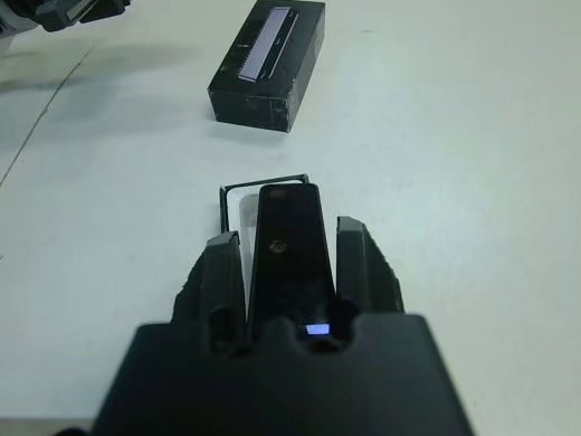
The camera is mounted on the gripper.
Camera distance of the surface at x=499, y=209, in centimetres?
The camera is 19.0 cm from the surface at x=499, y=209.
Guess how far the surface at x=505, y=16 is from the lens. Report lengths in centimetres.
Close to 28.5 cm.
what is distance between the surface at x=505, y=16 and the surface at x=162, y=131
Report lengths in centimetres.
29.2 cm or so.
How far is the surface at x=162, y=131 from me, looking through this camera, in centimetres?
Estimated at 24.0 cm.
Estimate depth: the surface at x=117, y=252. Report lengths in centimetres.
18.9 cm from the camera.
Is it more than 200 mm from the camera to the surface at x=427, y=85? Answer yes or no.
yes
